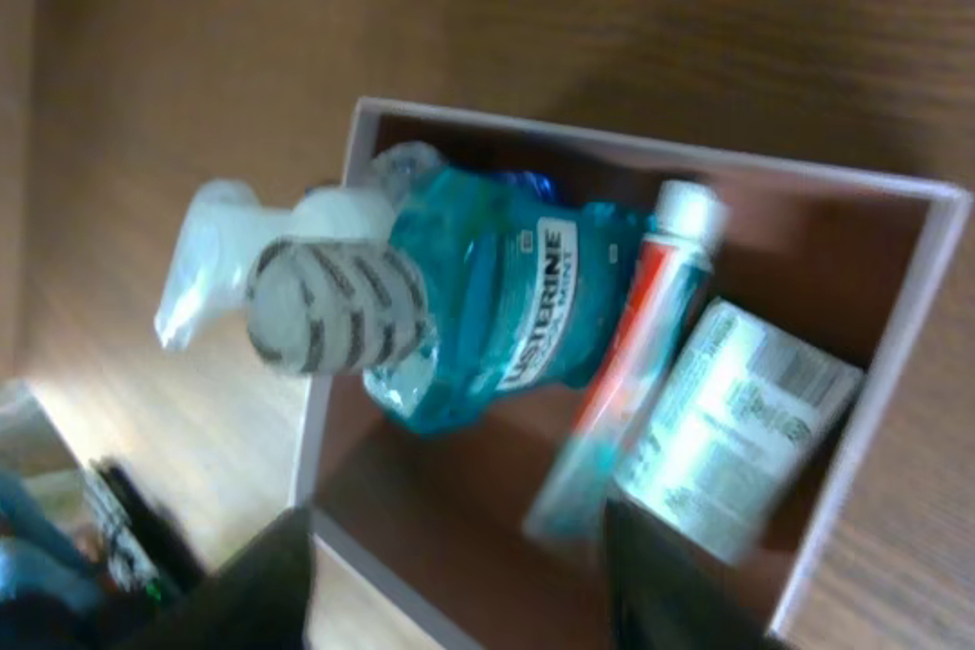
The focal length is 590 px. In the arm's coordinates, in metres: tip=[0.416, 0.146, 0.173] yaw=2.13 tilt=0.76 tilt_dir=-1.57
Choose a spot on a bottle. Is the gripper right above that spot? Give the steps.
Bottle: pixel (504, 268)
Going straight down, the gripper lands at: (711, 403)
Gap right in the image ~ -0.038 m
Gap up in the image ~ 0.047 m
Image right, in the arm's axes = (cos(yaw), sin(yaw)) = (cos(2.13), sin(2.13)) = (-0.531, 0.848)
Image up, in the arm's axes = (-sin(yaw), cos(yaw)) = (-0.848, -0.531)
Move = gap right * image right + gap up * image up = -0.038 * (-0.531, 0.848) + 0.047 * (-0.848, -0.531) = (-0.020, -0.057) m
Target = tip + move = (0.416, 0.146) + (-0.020, -0.057) = (0.396, 0.089) m
Length of the move = sqrt((-0.020)**2 + (-0.057)**2) = 0.060 m
Lined up (within 0.02 m)? 0.060 >= 0.02, so no
